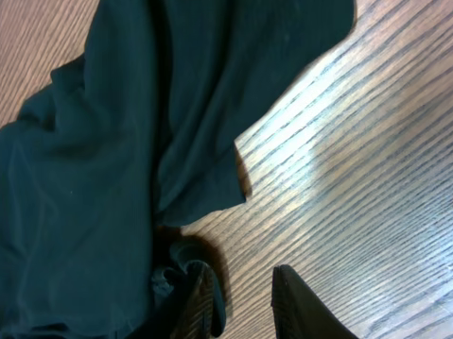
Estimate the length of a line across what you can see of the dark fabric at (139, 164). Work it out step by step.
Actual span ≈ 15.9 cm
Opposite edges: (45, 88), (202, 215)
Apparent span = √((202 - 45)² + (215 - 88)²) = 202 px
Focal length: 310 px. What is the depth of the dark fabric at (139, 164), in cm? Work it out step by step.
Distance from the camera = focal length × actual span / apparent span = 310 × 15.9 / 202 = 24.4 cm
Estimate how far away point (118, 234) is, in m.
0.249
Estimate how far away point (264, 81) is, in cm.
18.9
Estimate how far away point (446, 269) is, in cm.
18.4
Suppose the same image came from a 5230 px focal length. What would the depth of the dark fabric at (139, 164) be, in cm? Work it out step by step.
Distance from the camera = focal length × actual span / apparent span = 5230 × 15.9 / 202 = 411.7 cm
